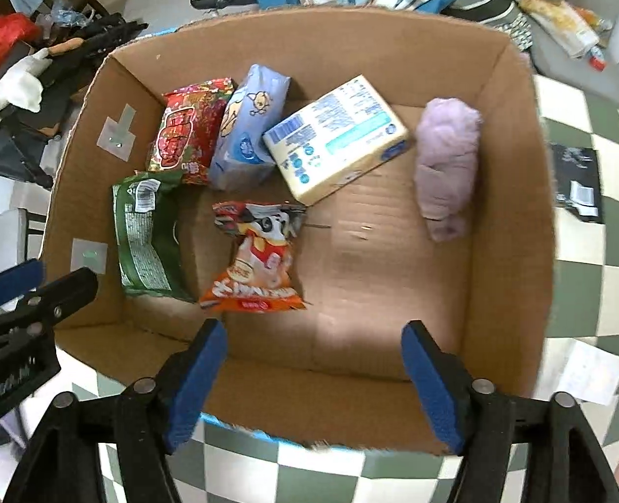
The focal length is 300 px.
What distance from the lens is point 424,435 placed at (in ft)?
0.414

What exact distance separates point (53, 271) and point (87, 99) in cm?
14.4

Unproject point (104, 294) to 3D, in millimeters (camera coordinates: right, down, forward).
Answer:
(-192, 41, 236)

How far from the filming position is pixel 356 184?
0.237m

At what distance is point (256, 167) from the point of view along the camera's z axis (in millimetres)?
203

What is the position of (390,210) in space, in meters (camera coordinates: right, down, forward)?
(0.064, -0.032, 0.231)

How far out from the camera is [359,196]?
236 millimetres

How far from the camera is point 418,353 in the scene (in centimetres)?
9.2

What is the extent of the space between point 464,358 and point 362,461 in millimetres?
132

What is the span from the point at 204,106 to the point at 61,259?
0.178 m

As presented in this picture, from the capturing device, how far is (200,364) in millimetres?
86

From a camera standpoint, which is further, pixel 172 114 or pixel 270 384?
pixel 172 114

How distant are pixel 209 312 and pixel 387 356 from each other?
0.493ft

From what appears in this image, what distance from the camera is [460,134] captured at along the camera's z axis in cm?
18.4

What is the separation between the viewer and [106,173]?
22.4 cm

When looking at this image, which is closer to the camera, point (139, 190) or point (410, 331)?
point (410, 331)

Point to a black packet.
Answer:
(576,189)

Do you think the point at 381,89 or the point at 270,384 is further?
the point at 381,89
